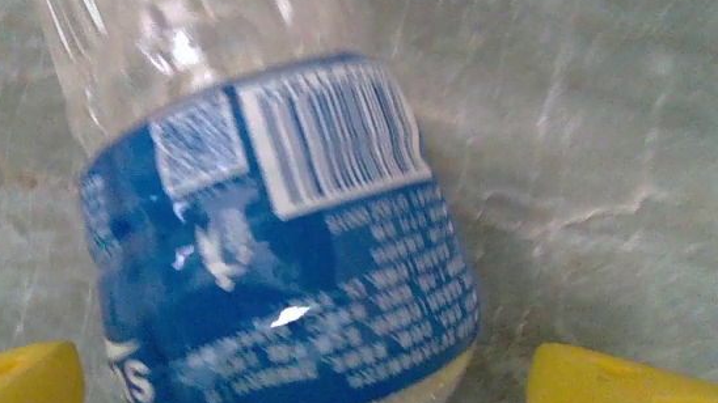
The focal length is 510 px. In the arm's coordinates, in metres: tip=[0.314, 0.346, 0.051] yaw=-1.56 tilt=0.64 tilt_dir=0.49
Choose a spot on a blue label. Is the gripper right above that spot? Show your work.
Blue label: at (288, 284)
Spot straight below the gripper: (306, 367)
Gap right in the picture ≈ 0.007 m (measured parallel to the ground, though from here the point appears left of the landing spot)
Gap up in the picture ≈ 0.018 m
Picture right, in the arm's axes = (cos(yaw), sin(yaw)) = (cos(-1.56), sin(-1.56)) = (0.011, -1.000)
Picture up, in the arm's axes = (-sin(yaw), cos(yaw)) = (1.000, 0.011)
Move = gap right × picture right + gap up × picture up = 0.007 × (0.011, -1.000) + 0.018 × (1.000, 0.011) = (0.018, -0.007) m
New position = tip + move = (0.314, 0.346) + (0.018, -0.007) = (0.332, 0.339) m
Distance to move = √(0.018² + (-0.007)²) = 0.019 m
Lined up (within 0.02 m)? 0.019 < 0.02, so yes
